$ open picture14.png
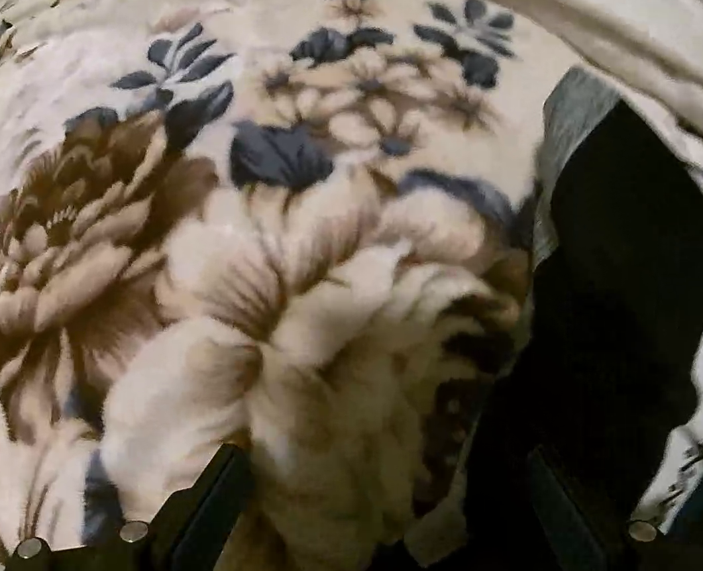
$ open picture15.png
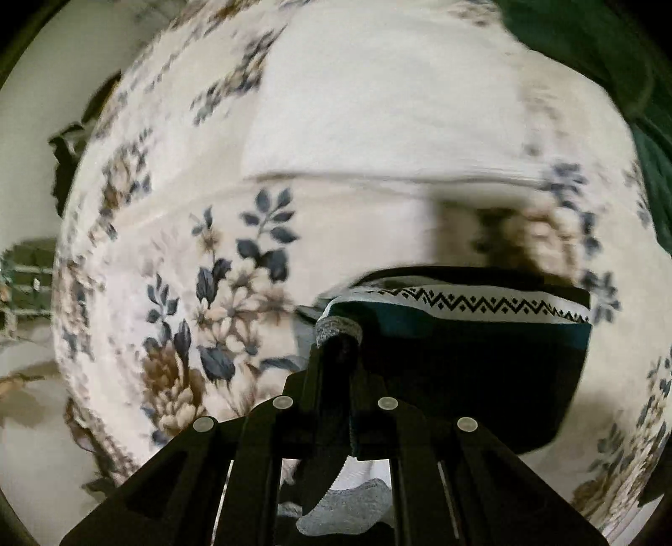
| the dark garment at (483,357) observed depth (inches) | 4.1 |
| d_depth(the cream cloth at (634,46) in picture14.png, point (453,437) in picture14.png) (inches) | 2.8 |
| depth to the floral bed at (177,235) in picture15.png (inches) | 7.5 |
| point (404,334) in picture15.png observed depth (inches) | 4.4 |
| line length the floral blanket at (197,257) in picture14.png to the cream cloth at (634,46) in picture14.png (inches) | 10.8 |
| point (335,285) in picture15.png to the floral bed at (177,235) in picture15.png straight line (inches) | 5.6 |
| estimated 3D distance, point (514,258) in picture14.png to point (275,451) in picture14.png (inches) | 3.8 |
